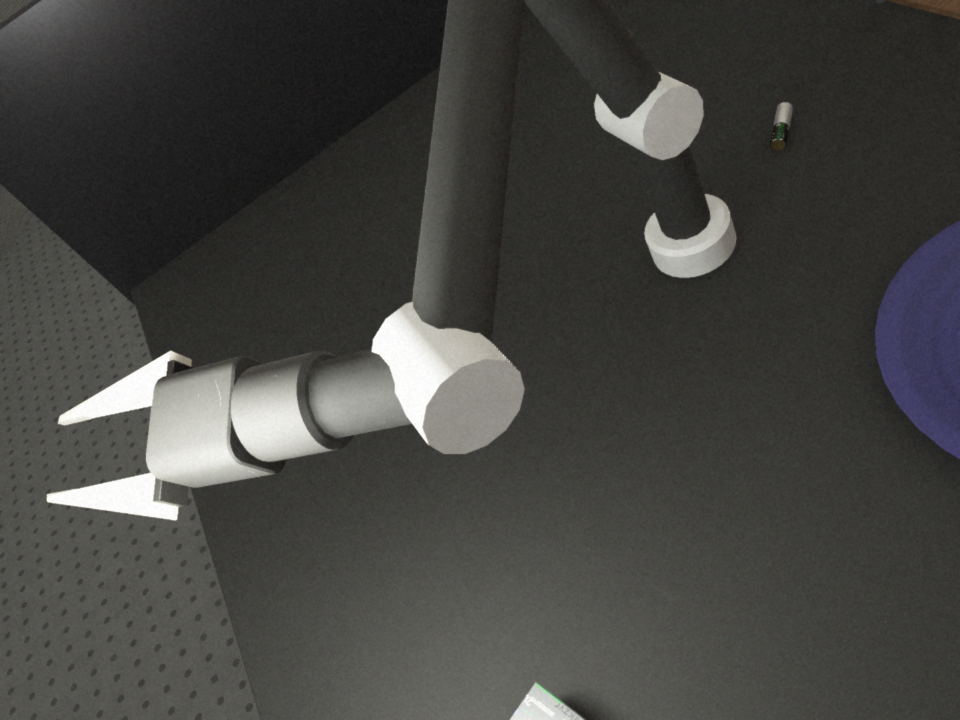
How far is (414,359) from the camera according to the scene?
1.344ft

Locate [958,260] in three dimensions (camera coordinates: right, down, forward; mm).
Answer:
(350, -73, 628)

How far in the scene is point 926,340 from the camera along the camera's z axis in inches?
23.80

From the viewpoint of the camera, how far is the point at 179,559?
6.664 feet

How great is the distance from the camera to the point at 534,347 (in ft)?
2.519

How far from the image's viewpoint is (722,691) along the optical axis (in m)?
0.534

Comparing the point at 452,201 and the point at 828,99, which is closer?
the point at 452,201

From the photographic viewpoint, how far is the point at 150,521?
2.151 meters

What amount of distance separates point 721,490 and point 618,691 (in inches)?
6.18

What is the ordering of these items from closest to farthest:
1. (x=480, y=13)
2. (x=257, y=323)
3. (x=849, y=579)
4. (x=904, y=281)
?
(x=480, y=13)
(x=849, y=579)
(x=904, y=281)
(x=257, y=323)

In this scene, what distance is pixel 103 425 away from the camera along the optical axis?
8.113 ft

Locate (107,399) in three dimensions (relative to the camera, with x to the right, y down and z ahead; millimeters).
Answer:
(-236, 25, 545)

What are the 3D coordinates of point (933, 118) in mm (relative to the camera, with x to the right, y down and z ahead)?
(387, -206, 734)

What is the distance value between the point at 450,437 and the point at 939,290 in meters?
0.414

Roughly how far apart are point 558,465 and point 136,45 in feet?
2.224

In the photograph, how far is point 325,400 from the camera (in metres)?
0.439

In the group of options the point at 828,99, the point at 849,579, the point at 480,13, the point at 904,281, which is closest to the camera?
the point at 480,13

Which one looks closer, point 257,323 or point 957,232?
point 957,232

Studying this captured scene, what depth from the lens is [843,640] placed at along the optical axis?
1.714ft

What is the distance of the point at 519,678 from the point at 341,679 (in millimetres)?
145

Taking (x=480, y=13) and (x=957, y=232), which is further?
(x=957, y=232)

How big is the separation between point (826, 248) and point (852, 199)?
5.6cm

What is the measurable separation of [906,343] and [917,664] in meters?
0.221
